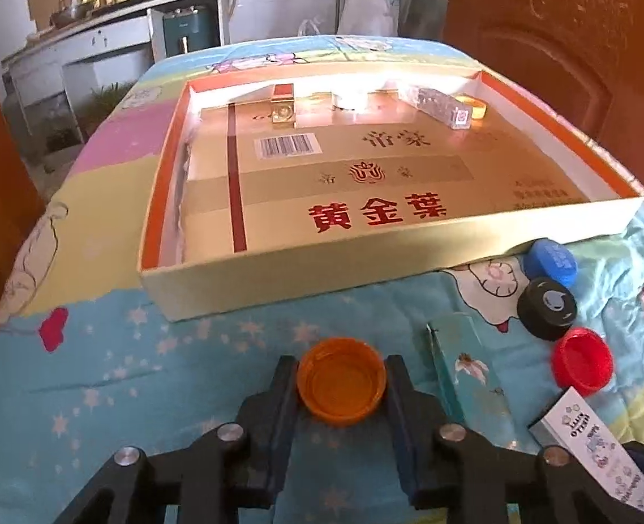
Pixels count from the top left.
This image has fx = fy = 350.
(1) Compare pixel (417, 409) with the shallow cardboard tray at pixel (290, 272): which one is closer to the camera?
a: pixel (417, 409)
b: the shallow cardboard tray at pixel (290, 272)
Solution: a
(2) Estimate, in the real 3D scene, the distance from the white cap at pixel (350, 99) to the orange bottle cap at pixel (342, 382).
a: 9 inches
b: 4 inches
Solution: a
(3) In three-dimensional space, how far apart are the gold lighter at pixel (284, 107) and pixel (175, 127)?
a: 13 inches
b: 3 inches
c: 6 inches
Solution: b
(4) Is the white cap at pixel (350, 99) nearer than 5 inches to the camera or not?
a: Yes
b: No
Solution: b
